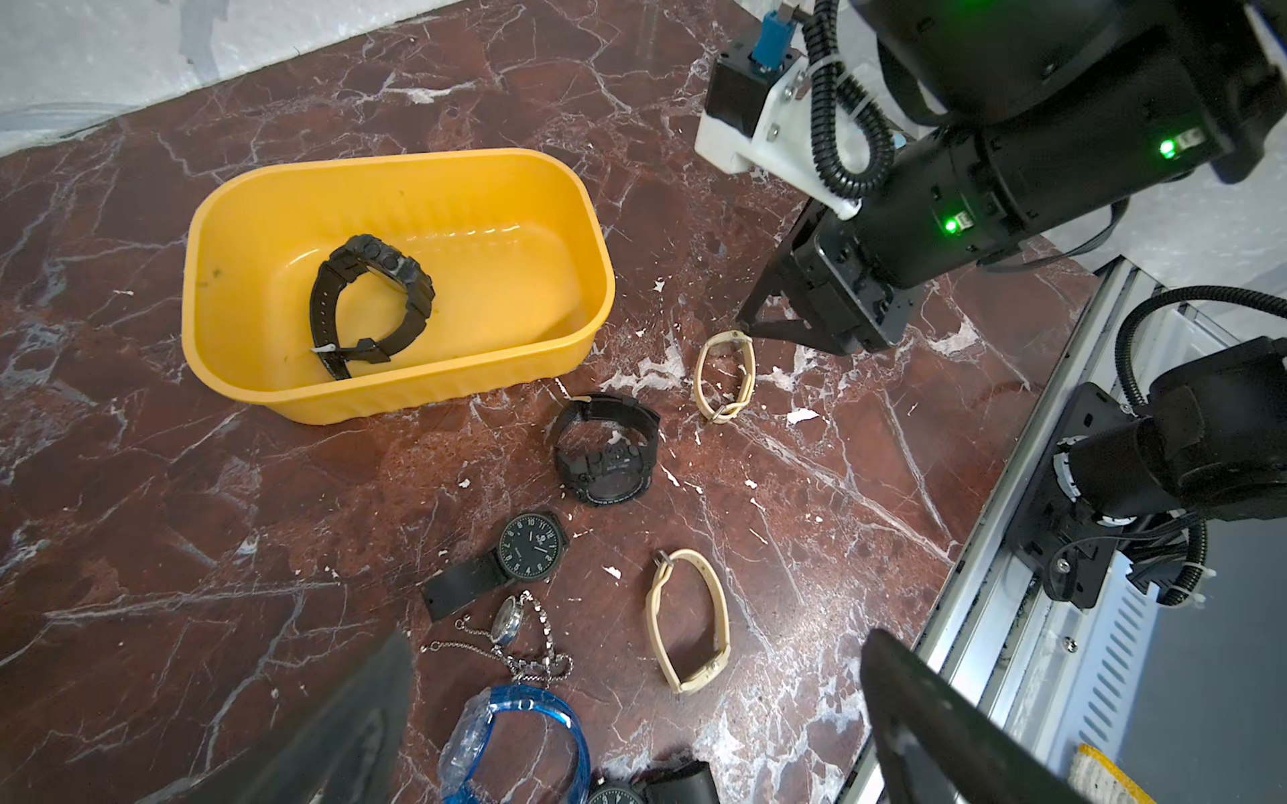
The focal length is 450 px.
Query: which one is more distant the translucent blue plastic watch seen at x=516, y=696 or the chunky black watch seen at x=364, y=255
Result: chunky black watch
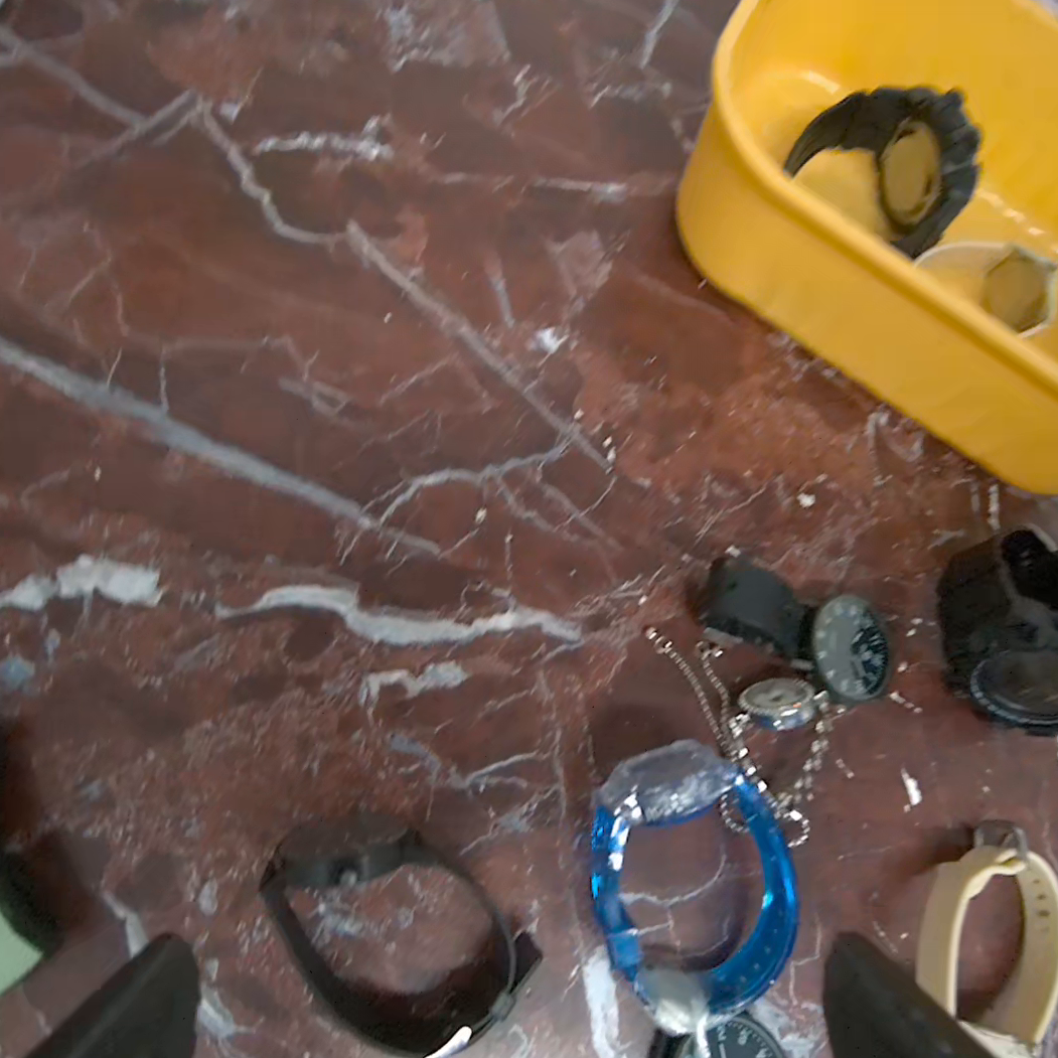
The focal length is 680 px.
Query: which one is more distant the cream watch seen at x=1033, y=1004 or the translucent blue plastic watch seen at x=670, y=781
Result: cream watch
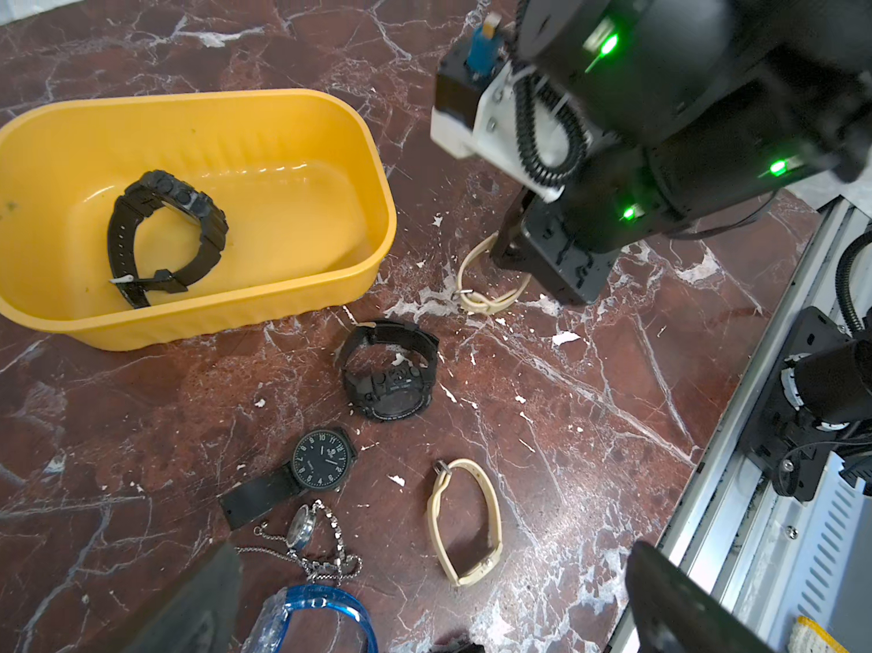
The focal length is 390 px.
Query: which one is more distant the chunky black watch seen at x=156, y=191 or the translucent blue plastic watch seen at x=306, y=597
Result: chunky black watch
